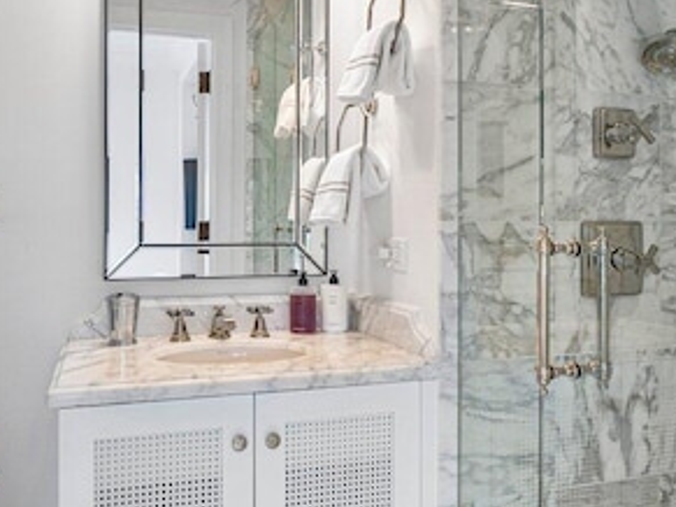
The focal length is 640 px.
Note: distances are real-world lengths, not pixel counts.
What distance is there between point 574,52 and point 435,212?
19.8 inches

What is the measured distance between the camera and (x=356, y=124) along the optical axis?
2.09 m

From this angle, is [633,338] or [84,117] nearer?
[633,338]

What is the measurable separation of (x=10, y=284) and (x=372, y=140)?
117 cm

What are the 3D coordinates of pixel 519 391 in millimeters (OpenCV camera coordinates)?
(428, 325, 1593)

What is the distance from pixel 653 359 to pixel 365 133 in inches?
38.8

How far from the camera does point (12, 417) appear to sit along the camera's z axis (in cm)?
184

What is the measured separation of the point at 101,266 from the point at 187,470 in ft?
2.47

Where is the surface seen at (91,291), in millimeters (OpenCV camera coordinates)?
(-752, 111, 1921)

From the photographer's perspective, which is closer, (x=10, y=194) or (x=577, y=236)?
(x=577, y=236)

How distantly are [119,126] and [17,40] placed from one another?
38 centimetres

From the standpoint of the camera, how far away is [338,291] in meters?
2.07

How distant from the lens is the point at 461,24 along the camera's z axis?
1.66m

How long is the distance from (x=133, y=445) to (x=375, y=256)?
91 centimetres

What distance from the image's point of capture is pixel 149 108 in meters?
1.94

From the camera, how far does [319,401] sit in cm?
156

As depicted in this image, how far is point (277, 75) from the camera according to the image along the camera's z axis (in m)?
2.13

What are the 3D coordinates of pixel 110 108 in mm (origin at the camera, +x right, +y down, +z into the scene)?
(-697, -446, 1893)

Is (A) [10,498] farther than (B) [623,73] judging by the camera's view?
Yes

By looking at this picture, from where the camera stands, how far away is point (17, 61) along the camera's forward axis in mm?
1809

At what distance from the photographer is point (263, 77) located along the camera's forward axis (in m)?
2.11
